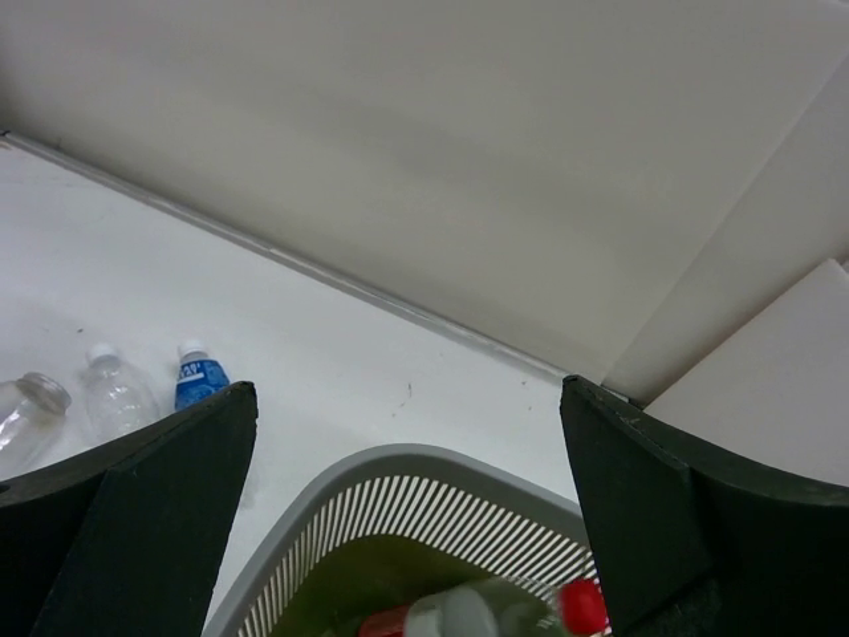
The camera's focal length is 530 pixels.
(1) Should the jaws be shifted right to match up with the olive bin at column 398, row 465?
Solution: no
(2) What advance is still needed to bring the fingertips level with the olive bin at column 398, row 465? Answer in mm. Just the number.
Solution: 51
